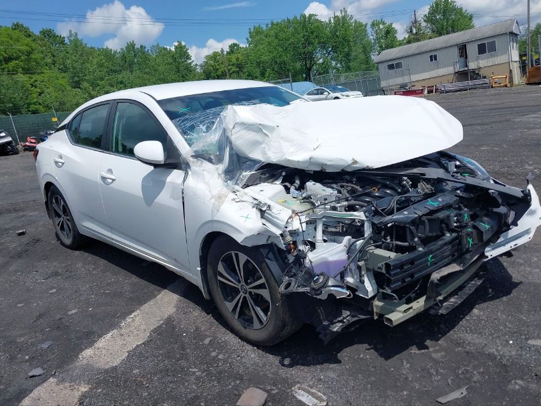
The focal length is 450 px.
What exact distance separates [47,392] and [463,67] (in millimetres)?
48631

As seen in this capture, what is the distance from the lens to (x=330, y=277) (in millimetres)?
2723

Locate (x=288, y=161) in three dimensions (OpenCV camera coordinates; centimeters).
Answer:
(13, -30, 324)

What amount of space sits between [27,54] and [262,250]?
72677 mm

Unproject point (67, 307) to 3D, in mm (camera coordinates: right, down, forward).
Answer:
(-1951, 1003, 4317)

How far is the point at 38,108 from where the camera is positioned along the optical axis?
4749 centimetres

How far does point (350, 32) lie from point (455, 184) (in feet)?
201

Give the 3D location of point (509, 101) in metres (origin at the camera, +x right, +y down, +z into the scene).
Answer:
(9.80, -4.17, 18.59)

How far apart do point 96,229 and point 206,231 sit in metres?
2.10

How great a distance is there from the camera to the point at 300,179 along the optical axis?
339 cm

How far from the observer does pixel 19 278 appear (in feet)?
17.1

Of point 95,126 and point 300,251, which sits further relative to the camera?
point 95,126

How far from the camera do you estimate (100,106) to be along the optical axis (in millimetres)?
4830

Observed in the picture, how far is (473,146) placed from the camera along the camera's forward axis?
9191 mm

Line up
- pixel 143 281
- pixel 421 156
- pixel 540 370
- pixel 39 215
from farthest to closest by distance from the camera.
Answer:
pixel 39 215
pixel 143 281
pixel 421 156
pixel 540 370

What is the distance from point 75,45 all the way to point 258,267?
289ft

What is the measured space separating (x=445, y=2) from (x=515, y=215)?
8324cm

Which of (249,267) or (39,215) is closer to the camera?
(249,267)

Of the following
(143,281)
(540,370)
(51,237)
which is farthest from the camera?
(51,237)

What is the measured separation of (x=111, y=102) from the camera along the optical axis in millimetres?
4632

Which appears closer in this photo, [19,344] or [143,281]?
[19,344]

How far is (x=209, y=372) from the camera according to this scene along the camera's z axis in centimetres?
309

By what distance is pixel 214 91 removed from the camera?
4.42 m
